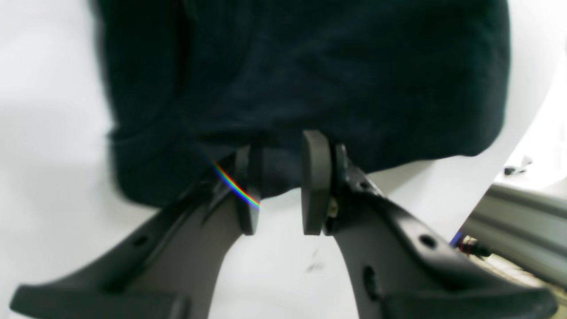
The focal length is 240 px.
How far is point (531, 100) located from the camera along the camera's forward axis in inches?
8.11

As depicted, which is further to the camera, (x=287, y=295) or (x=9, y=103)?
(x=287, y=295)

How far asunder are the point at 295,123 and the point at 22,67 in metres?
0.16

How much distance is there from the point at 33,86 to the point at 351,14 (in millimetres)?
195

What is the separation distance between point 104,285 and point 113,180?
0.401ft

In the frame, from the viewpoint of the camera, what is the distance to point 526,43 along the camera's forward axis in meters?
0.20

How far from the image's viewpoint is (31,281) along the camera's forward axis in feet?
0.48

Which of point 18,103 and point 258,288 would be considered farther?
point 258,288

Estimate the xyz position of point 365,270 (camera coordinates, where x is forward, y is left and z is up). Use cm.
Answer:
(7.9, -2.5, -3.5)

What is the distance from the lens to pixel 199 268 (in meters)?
0.07

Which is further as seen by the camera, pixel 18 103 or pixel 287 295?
pixel 287 295

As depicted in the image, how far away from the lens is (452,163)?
20.2 cm

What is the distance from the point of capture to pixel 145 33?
0.423ft

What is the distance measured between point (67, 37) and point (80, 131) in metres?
0.05

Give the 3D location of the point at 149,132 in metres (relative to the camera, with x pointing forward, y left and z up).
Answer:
(0.141, 0.081, 0.017)

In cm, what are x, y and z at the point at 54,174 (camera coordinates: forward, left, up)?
(14.0, 13.8, -0.7)

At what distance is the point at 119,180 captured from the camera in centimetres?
14.6

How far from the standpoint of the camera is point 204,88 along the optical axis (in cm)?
14.3

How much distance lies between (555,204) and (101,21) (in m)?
0.37

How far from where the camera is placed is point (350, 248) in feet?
0.29

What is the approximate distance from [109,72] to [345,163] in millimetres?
138
